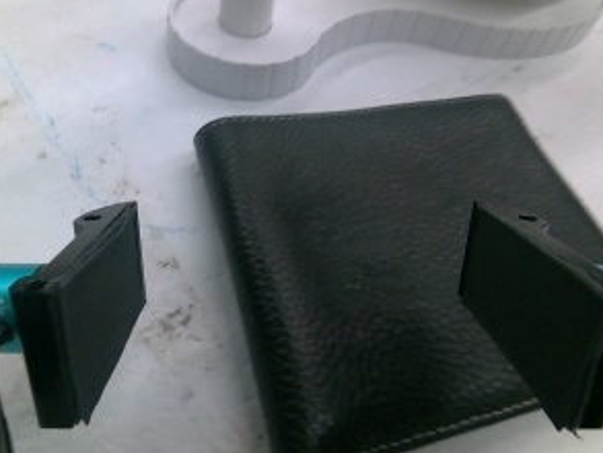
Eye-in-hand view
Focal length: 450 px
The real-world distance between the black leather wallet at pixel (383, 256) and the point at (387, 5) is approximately 123 mm.
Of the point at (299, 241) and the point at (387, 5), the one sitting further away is the point at (387, 5).
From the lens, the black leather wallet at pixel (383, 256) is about 122 mm away.
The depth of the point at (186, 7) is 165 mm.
